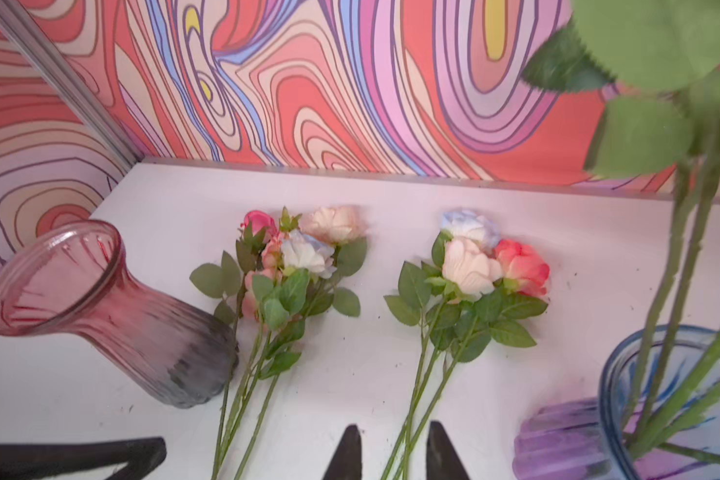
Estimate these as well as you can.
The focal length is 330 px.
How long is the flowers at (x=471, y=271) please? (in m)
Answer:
0.074 meters
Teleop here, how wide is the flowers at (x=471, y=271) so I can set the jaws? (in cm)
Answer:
5.0 centimeters
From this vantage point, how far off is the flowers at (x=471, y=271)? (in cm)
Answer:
40.0 centimeters
